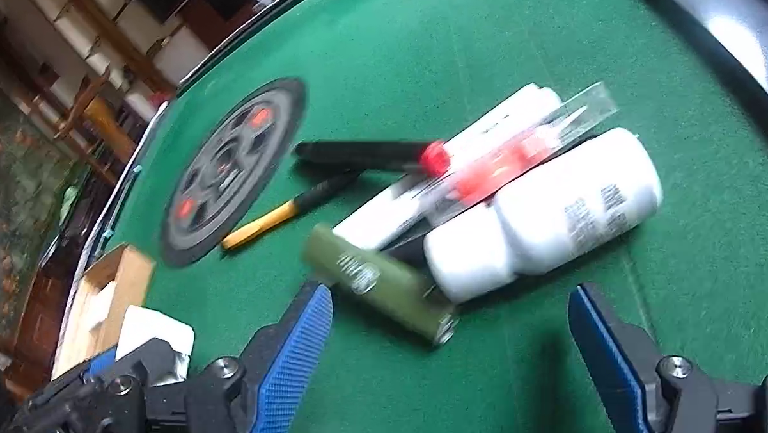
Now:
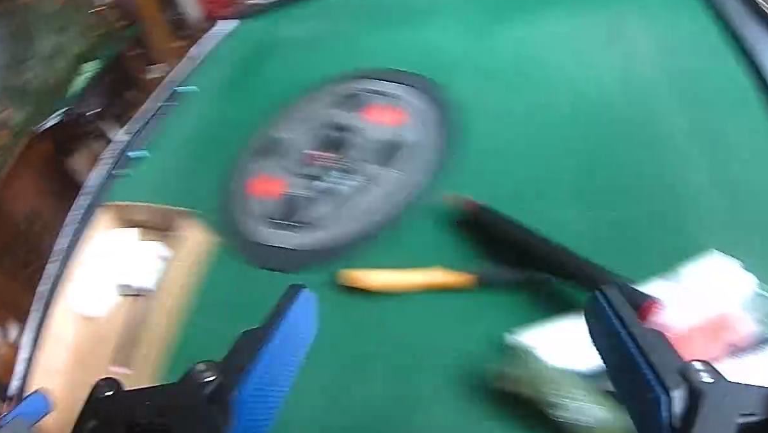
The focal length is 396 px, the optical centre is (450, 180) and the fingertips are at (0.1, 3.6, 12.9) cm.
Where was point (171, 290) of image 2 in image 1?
[120, 310]
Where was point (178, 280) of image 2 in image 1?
[130, 303]
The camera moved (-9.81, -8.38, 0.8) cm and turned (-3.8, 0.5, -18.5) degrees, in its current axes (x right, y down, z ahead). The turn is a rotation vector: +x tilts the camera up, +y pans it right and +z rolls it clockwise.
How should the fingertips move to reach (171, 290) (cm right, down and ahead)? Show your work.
Same point in image 1: (120, 310)
Lens distortion: too large to triangulate
Estimated depth ≈ 25.1 cm
Right of the camera ≈ -22.4 cm
Down from the camera ≈ 8.8 cm
Offset = (right, down, depth) - fingertips = (-22.4, 8.8, 25.1) - (0.1, 3.6, 12.9) = (-22.5, 5.2, 12.2) cm
Between the fingers? no
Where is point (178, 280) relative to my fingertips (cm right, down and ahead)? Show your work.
Same point in image 1: (130, 303)
Lens distortion: too large to triangulate
Estimated depth ≈ 26.0 cm
Right of the camera ≈ -22.2 cm
Down from the camera ≈ 8.1 cm
Offset = (right, down, depth) - fingertips = (-22.2, 8.1, 26.0) - (0.1, 3.6, 12.9) = (-22.3, 4.5, 13.1) cm
Between the fingers? no
